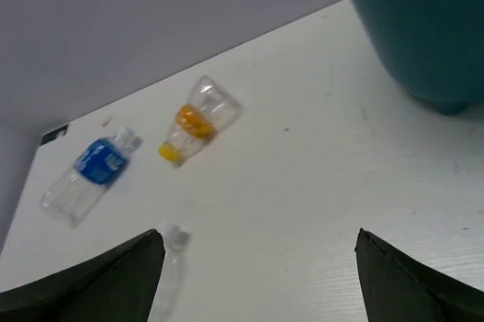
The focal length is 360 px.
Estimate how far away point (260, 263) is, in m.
0.447
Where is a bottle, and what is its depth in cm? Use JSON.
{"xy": [79, 188], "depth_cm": 69.8}
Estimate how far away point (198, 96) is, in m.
0.551
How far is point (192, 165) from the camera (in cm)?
58.1
